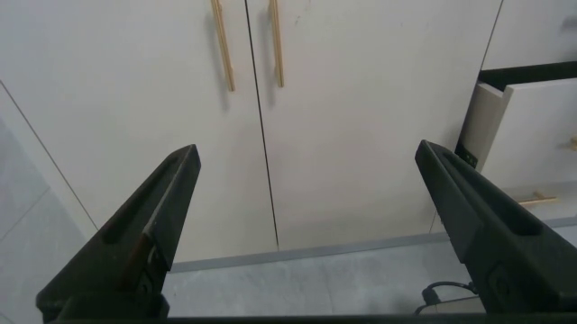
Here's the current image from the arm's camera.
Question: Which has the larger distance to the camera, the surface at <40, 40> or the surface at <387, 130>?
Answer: The surface at <387, 130>

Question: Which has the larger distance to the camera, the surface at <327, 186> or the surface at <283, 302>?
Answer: The surface at <283, 302>

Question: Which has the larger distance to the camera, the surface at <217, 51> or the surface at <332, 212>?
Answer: The surface at <332, 212>

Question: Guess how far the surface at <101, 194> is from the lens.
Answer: 631 millimetres

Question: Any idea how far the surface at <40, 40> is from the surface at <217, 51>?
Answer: 270 millimetres

